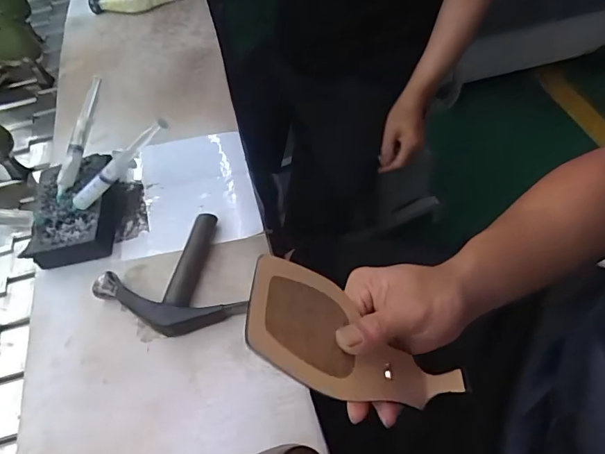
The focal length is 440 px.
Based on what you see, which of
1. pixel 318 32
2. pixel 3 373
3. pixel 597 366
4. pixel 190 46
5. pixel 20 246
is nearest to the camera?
pixel 597 366

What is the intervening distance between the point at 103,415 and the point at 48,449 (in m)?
0.048

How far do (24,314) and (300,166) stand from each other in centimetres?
96.0

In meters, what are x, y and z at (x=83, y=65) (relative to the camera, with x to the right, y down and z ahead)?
(-0.356, -0.262, 0.716)

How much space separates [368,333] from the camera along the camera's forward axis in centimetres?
30.2

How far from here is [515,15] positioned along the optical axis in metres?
1.314

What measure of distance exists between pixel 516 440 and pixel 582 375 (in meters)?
0.082

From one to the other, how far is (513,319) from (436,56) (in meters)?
0.478

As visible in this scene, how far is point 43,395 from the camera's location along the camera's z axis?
1.313 feet

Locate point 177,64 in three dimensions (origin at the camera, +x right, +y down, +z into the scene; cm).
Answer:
(-19.3, -24.9, 67.8)

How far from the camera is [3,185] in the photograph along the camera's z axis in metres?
0.654

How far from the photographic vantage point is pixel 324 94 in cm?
113.8

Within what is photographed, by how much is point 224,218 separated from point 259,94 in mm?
670

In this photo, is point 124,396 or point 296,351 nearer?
point 296,351

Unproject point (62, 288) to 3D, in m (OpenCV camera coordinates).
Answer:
(-0.255, 0.065, 0.469)

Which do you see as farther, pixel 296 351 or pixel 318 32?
pixel 318 32

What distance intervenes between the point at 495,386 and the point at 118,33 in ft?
2.609

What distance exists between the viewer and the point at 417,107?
0.757 metres

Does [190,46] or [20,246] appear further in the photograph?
[190,46]

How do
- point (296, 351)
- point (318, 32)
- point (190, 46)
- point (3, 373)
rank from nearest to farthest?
point (296, 351)
point (3, 373)
point (190, 46)
point (318, 32)

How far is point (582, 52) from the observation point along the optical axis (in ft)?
5.333

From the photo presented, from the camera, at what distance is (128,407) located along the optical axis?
0.383 meters

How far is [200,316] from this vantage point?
408 mm
